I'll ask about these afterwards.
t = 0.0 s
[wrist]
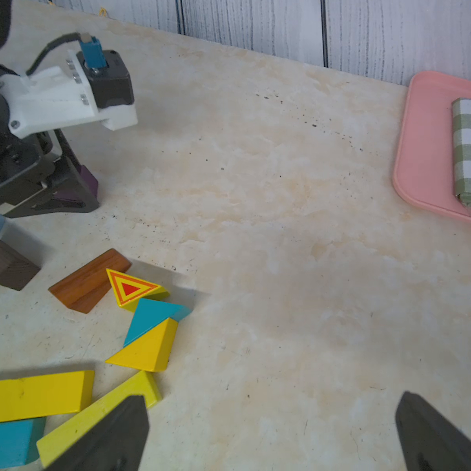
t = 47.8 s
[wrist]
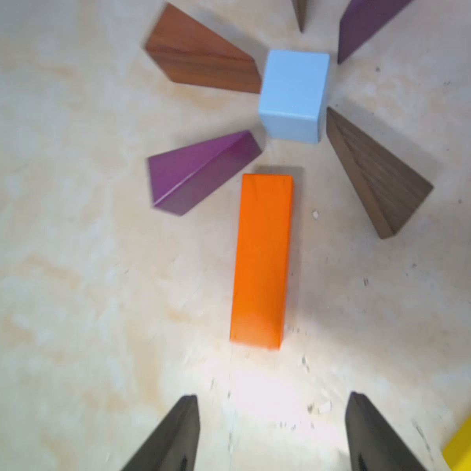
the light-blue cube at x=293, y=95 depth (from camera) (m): 0.123
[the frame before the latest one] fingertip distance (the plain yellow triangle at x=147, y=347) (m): 0.165
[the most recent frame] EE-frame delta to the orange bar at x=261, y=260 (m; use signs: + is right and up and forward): -0.008, 0.022, 0.057
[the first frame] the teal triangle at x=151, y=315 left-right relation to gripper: left
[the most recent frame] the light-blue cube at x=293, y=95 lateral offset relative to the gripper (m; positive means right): 0.007
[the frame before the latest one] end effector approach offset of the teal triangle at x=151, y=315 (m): 0.117
